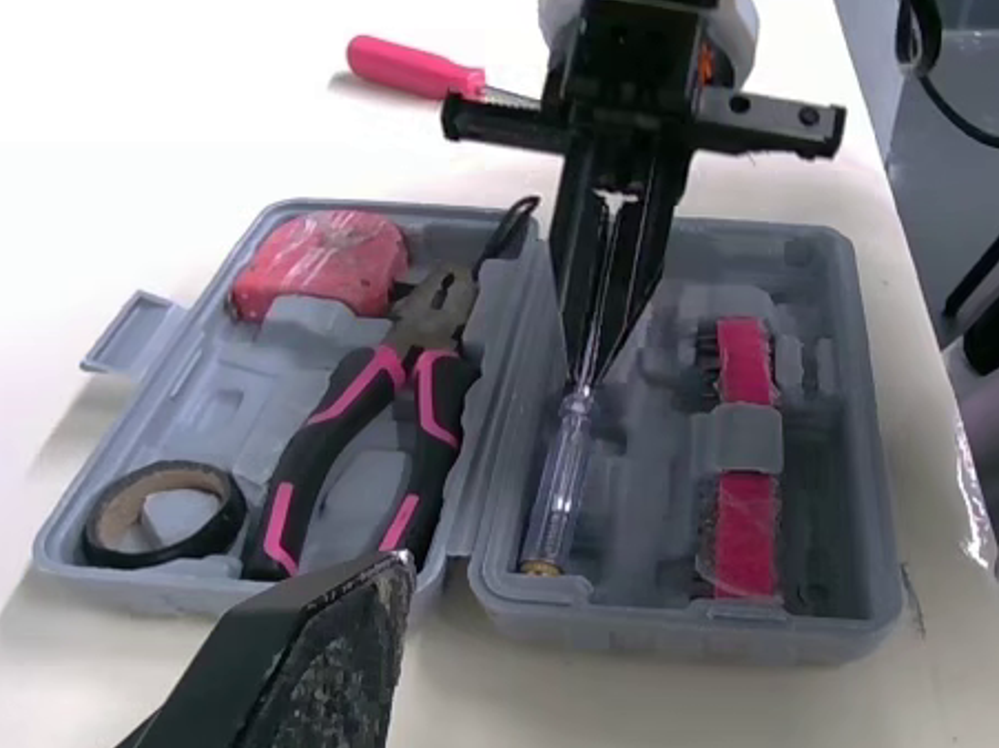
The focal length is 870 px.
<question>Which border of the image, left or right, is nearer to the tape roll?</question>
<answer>left</answer>
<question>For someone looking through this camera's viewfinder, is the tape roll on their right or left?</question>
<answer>left</answer>
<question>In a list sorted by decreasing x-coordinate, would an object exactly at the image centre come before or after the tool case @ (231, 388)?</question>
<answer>before</answer>
